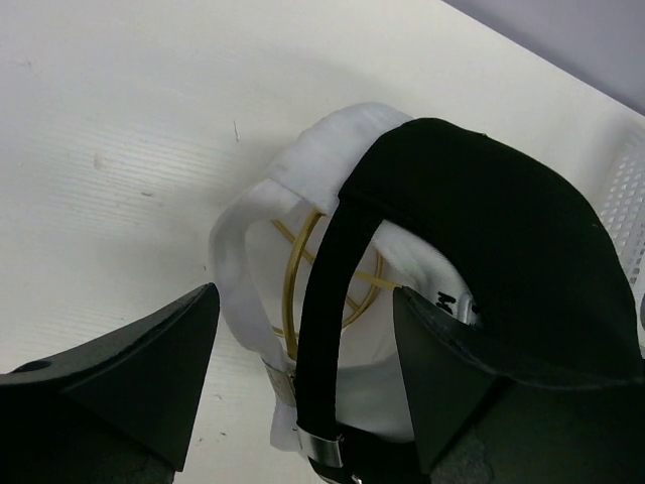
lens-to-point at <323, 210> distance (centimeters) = 14.4
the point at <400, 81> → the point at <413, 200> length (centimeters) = 28.0
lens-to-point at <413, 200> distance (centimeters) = 14.0
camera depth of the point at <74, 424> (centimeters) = 6.3
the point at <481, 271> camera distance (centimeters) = 13.1
